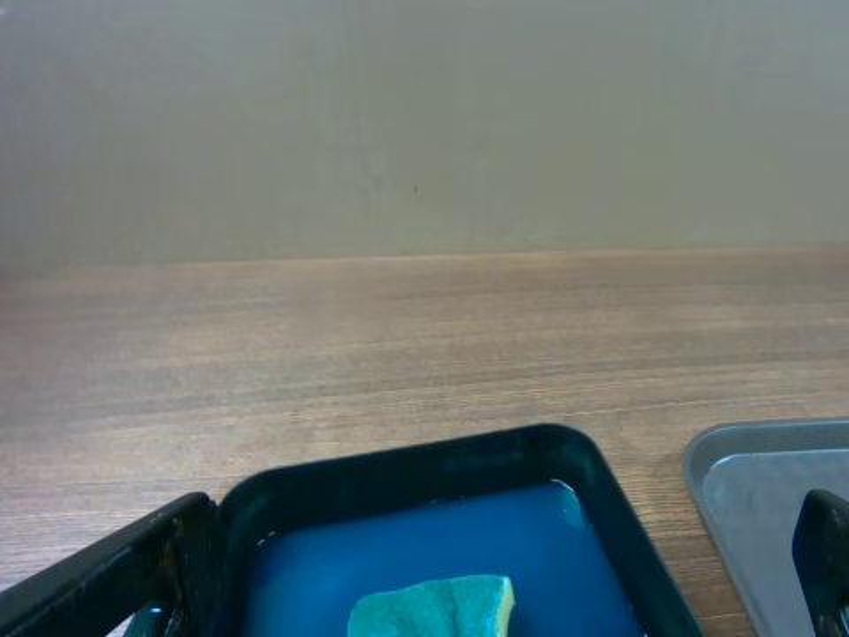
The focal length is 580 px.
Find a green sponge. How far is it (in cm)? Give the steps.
Location: (460, 607)
Opposite edges: (356, 606), (512, 606)
Span in the image = 512 - 356 = 156 px
Actual span: about 6.4 cm
Depth = focal length * actual span / span in the image = 580 * 6.4 / 156 = 23.8 cm
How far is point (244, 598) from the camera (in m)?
0.259
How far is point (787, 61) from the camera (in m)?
0.552
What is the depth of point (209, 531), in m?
0.092
